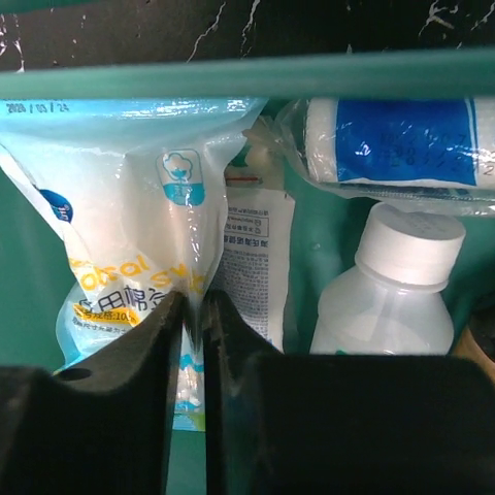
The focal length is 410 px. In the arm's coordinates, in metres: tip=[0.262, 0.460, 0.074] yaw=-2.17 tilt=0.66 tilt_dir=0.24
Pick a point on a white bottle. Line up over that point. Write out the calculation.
White bottle: pixel (383, 308)
Where the gripper would land: (239, 254)
Gap right in the picture: about 0.063 m
Gap up in the picture: about 0.008 m, ignoring height (the point only appears below the landing spot because of the viewpoint)
Picture right, in the arm's axes = (cos(yaw), sin(yaw)) = (cos(-2.17), sin(-2.17)) = (-0.564, -0.826)
Picture up, in the arm's axes = (-sin(yaw), cos(yaw)) = (0.826, -0.564)
Move = gap right * picture right + gap up * picture up = 0.063 * (-0.564, -0.826) + 0.008 * (0.826, -0.564) = (-0.029, -0.057) m
New position = tip + move = (0.262, 0.460) + (-0.029, -0.057) = (0.233, 0.403) m
Length of the move = sqrt((-0.029)^2 + (-0.057)^2) = 0.064 m
Lined up before moving (within 0.02 m)? 0.064 >= 0.02, so no
